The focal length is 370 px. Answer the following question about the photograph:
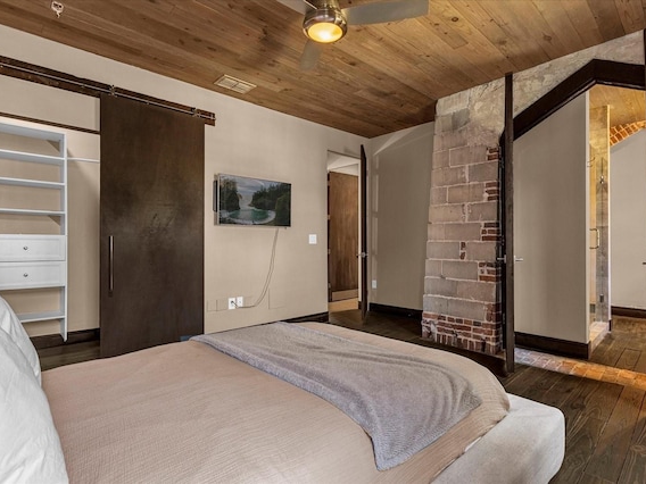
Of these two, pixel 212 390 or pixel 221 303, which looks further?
pixel 221 303

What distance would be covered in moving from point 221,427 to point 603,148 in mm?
5146

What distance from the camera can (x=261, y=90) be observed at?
3.93 m

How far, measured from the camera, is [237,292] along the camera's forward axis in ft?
13.8

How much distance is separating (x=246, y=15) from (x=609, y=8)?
2.49 meters

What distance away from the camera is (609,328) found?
4.27 meters

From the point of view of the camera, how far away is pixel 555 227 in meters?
3.58

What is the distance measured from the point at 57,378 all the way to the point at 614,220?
6488 mm

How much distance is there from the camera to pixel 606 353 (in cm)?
344

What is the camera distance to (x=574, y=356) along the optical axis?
3.34 metres

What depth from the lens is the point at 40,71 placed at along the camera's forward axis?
9.88 ft

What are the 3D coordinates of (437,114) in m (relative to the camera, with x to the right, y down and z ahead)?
(1.29, -1.44, 4.11)

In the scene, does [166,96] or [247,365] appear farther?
[166,96]

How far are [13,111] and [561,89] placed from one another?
14.7 feet

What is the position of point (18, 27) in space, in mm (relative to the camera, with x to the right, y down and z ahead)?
(-2321, -1636, 2875)

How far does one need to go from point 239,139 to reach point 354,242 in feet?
11.7

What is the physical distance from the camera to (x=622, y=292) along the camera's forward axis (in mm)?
5155

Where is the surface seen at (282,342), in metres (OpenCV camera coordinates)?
(-0.19, 0.48, 1.75)

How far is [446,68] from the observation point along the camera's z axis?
134 inches

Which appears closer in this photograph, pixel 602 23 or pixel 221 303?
pixel 602 23

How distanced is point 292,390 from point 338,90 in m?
3.44

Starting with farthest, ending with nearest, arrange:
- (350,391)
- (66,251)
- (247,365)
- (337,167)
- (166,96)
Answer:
(337,167) → (166,96) → (66,251) → (247,365) → (350,391)

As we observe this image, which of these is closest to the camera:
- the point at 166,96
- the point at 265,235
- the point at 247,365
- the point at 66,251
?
the point at 247,365
